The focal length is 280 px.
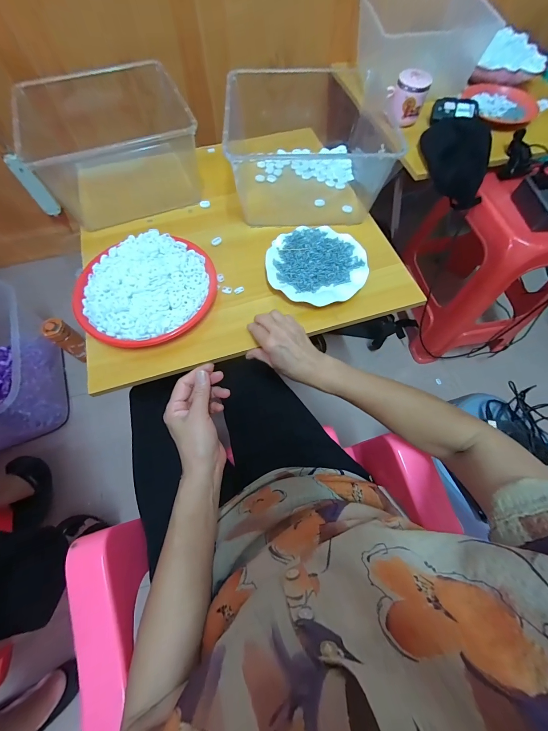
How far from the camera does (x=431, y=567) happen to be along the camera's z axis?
23.1 cm

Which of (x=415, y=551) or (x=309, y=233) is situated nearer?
(x=415, y=551)

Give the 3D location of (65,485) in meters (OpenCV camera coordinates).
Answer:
(-0.614, 0.354, 0.829)

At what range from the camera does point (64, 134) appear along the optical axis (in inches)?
32.88

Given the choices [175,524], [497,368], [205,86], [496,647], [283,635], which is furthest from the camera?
[497,368]

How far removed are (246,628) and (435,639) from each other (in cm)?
14.3

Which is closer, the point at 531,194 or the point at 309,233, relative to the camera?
the point at 309,233

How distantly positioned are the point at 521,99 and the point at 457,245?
34.4 centimetres

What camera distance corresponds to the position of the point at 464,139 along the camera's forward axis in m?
0.616

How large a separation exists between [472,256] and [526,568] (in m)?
0.911

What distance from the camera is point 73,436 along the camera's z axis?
896 mm

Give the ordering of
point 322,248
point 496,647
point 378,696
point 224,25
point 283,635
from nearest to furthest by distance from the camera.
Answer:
point 378,696 < point 496,647 < point 283,635 < point 322,248 < point 224,25

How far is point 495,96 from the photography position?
0.737 metres

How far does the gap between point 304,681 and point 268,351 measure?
0.328 meters

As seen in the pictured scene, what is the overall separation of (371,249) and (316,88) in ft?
2.230

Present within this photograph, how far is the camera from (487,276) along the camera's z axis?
2.309ft

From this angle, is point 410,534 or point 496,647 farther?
point 410,534

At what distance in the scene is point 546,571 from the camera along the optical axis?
0.602 feet

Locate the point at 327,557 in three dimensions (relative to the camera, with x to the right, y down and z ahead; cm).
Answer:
(5.0, 18.1, 26.5)

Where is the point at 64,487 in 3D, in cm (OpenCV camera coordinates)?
(-61.6, 35.7, 82.6)

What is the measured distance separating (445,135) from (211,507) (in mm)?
889

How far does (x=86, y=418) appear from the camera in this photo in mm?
924

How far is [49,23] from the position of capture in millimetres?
688
